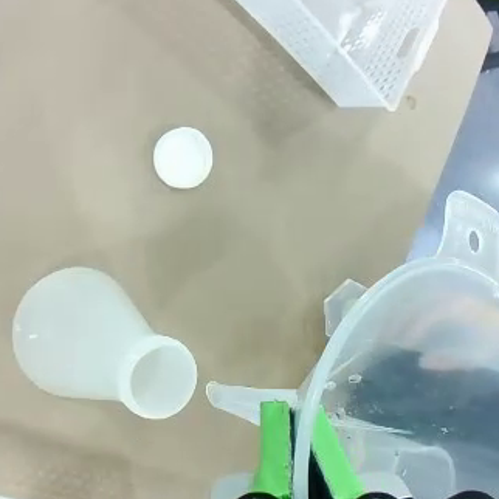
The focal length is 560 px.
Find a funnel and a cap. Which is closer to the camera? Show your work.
Funnel: at (447, 368), depth: about 18.7 cm
Cap: at (185, 157), depth: about 47.8 cm
Depths: 18.7 < 47.8
Closer to the camera: funnel
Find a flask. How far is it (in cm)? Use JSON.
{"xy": [98, 344], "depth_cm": 32.7}
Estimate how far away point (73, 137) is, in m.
0.418
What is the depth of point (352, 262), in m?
0.626
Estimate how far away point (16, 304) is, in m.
0.406
